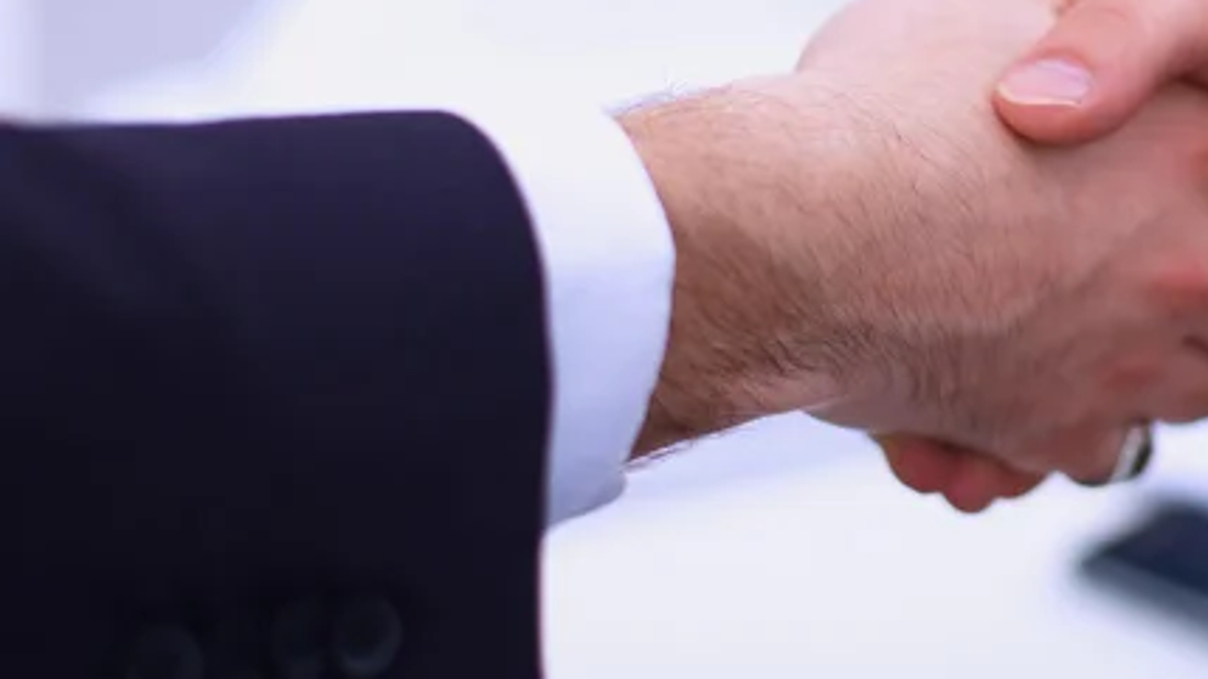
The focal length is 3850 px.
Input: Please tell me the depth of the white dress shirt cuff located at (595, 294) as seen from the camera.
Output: The white dress shirt cuff located at (595, 294) sits about 736 mm away.
